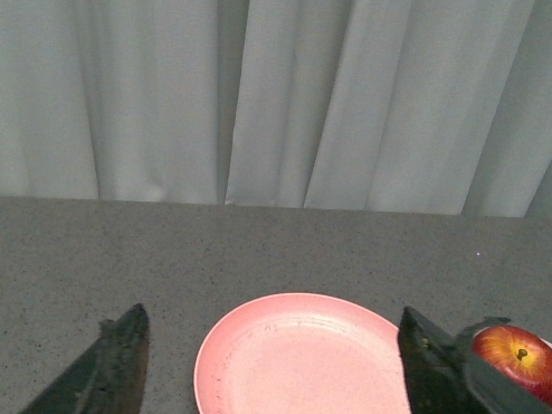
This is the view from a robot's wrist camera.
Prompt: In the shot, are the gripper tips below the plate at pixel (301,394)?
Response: no

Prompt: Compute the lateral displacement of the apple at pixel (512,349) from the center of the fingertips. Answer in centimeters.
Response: right by 23.7 cm

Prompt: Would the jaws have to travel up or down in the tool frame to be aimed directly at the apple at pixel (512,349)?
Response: down

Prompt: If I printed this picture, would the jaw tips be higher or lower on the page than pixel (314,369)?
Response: higher

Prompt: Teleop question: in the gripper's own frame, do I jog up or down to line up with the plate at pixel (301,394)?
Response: down

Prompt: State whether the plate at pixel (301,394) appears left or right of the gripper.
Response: right

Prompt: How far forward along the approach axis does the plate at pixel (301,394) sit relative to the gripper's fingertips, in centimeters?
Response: approximately 20.3 cm

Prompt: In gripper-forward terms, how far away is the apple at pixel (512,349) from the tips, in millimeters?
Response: approximately 204 mm

